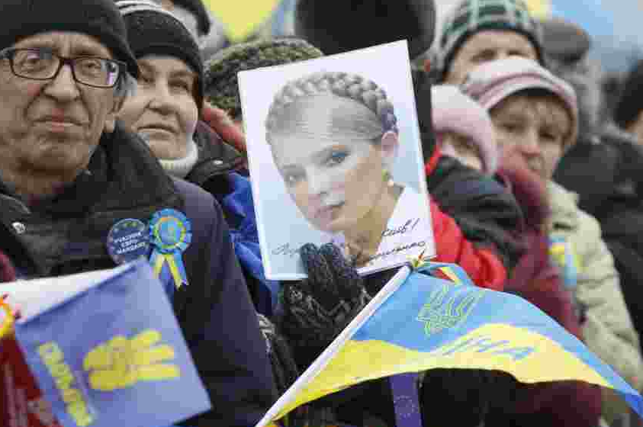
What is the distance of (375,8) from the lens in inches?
406

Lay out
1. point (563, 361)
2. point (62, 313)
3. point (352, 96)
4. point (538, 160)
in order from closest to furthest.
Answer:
point (62, 313)
point (563, 361)
point (352, 96)
point (538, 160)

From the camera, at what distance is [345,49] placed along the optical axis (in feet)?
33.4

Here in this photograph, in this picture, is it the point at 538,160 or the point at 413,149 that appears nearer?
the point at 413,149

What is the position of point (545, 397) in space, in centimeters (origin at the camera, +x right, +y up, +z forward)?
(71, -58, 996)

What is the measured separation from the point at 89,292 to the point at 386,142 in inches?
97.2

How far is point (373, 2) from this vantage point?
10306mm

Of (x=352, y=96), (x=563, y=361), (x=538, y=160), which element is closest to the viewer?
(x=563, y=361)

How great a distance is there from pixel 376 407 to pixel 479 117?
248 cm

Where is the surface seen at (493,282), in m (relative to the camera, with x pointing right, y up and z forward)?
(0.48, -0.19, 8.80)

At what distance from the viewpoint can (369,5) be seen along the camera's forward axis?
1030cm

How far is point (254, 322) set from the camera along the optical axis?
6910mm

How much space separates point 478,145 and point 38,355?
17.3 ft

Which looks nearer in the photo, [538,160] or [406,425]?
[406,425]

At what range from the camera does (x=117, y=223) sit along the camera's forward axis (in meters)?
6.55

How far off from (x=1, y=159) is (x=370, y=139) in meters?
1.13

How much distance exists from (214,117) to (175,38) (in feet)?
1.75

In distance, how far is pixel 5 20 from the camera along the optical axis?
6.53m

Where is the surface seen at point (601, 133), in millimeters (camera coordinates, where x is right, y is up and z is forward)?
(1298, 370, 14572)

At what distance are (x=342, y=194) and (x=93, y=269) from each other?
1.13 metres

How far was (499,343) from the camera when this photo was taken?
6.51 metres

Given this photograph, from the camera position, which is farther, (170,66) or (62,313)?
(170,66)

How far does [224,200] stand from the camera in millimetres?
7863
